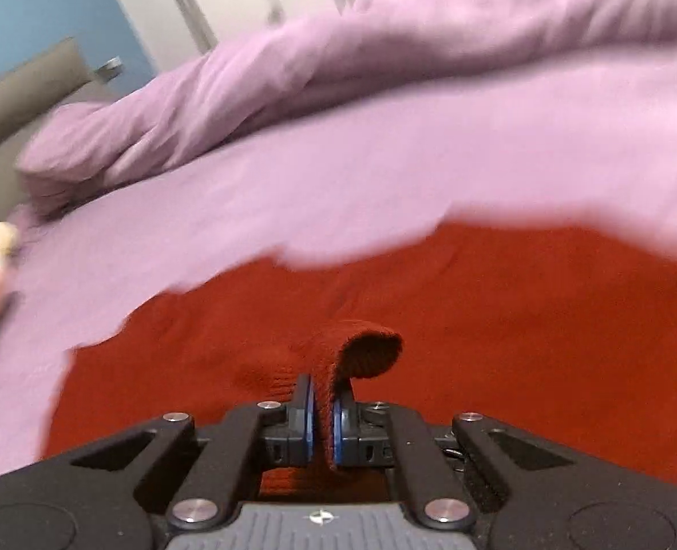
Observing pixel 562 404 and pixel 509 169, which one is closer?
pixel 562 404

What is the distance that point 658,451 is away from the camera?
14.0 centimetres

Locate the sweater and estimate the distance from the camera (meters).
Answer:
(545,332), 0.223 meters

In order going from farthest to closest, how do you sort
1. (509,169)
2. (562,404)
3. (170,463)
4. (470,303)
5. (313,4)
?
1. (313,4)
2. (509,169)
3. (470,303)
4. (562,404)
5. (170,463)

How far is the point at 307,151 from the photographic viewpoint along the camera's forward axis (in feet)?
1.993

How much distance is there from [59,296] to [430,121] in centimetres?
62.3

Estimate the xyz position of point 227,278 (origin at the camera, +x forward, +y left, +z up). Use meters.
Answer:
(0.398, 0.106, -0.003)

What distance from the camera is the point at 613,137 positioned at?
0.355 meters

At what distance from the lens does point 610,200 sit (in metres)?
0.298

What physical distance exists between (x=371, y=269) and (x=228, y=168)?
0.454m

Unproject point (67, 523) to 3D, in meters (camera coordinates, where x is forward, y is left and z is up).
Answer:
(0.045, 0.039, -0.036)

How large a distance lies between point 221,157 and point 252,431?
75.1 centimetres

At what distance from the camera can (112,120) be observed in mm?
883

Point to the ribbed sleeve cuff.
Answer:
[362, 349]

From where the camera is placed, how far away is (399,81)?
668 mm

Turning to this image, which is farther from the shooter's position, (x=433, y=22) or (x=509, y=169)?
(x=433, y=22)

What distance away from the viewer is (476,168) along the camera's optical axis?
0.407 m

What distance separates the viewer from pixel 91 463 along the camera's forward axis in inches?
2.60

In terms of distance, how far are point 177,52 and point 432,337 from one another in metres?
2.453
